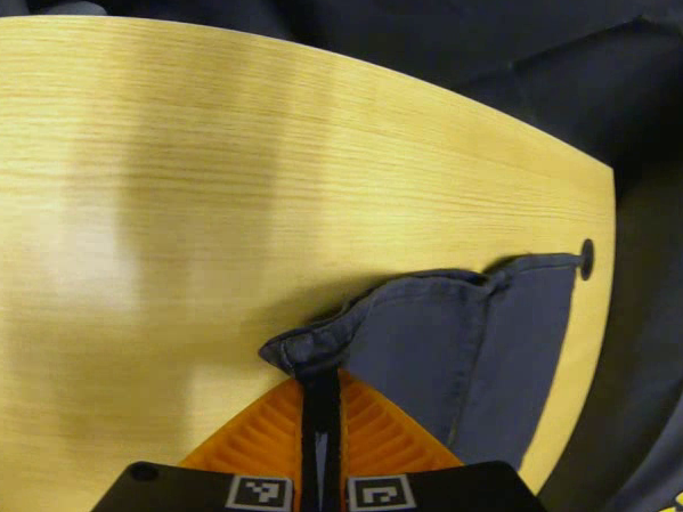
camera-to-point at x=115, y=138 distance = 13 cm
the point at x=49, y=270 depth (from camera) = 12 cm
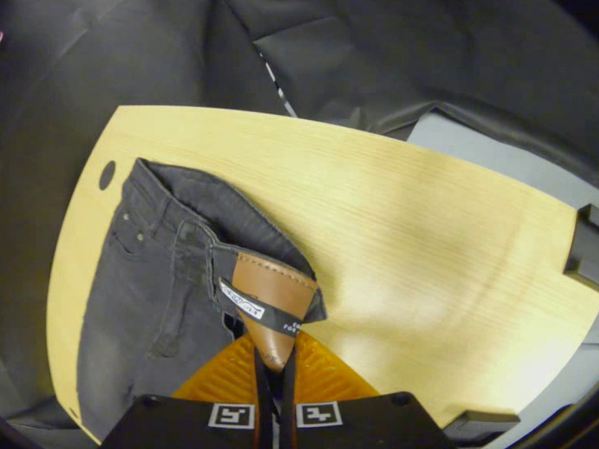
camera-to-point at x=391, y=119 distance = 100 cm
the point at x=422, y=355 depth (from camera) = 14 cm
